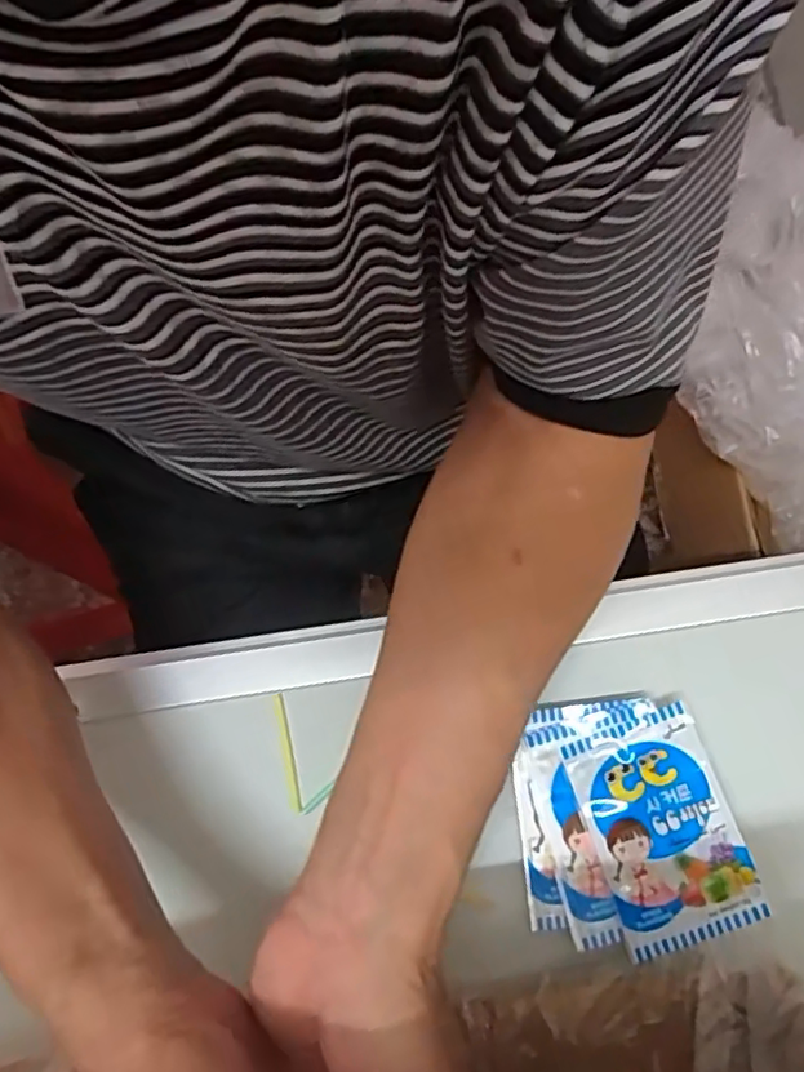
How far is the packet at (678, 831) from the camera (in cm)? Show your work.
Edge pixels: (631, 729), (705, 942)
Actual size ≈ 10.6 cm
Size in the image = sqrt((705 - 631)^2 + (942 - 729)^2) = 225 px
Focal length ≈ 760 px
Depth = focal length * actual size / size in the image = 760 * 10.6 / 225 = 35.8 cm
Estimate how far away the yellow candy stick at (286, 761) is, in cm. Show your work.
Edge pixels: (277, 695), (297, 813)
Actual size ≈ 6.1 cm
Size in the image = sqrt((297 - 277)^2 + (813 - 695)^2) = 120 px
Depth = focal length * actual size / size in the image = 760 * 6.1 / 120 = 38.6 cm
